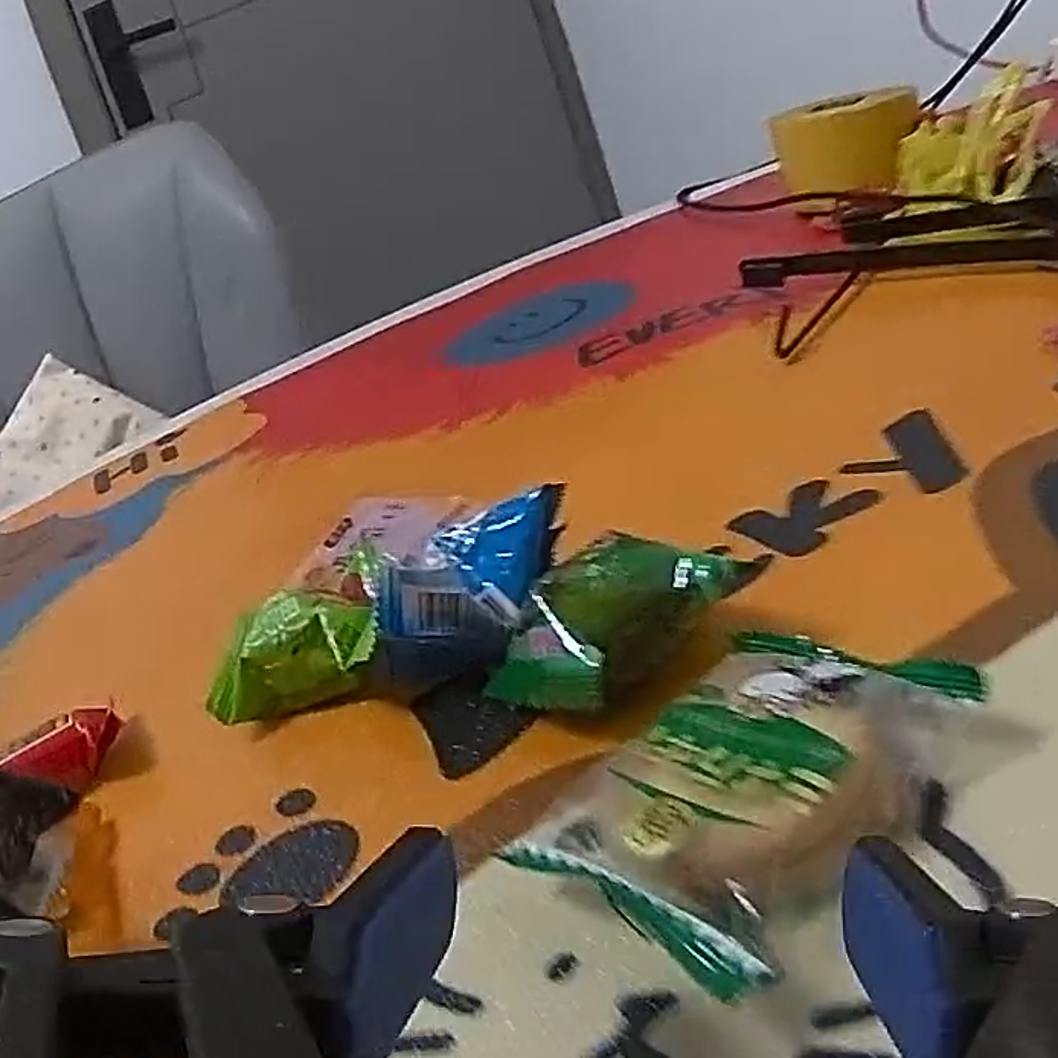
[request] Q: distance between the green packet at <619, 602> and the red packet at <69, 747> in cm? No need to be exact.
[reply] About 17 centimeters.
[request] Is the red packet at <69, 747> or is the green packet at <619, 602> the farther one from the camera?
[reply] The red packet.
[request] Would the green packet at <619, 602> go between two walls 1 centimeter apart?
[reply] No.
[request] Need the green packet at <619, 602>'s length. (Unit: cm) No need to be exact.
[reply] About 5 centimeters.
